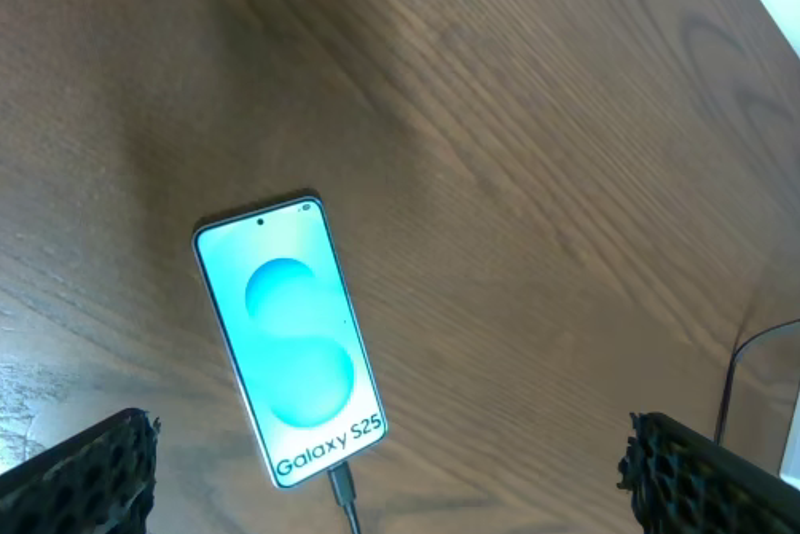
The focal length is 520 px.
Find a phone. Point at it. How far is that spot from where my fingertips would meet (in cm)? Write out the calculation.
Where the fingertips would meet: pixel (384, 442), depth ~ 9.5 cm
Phone: pixel (266, 255), depth ~ 26.8 cm
Forward = object depth - fingertip depth = 26.8 - 9.5 = 17.3 cm
Right of the fingertips ~ -6.3 cm
Down from the fingertips ~ -3.5 cm
Distance = sqrt(forward**2 + right**2 + down**2) = sqrt(17.3**2 + (-6.3)**2 + (-3.5)**2) = 18.7 cm
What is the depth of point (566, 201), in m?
0.38
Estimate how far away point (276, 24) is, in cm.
27.5
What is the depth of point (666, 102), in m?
0.44
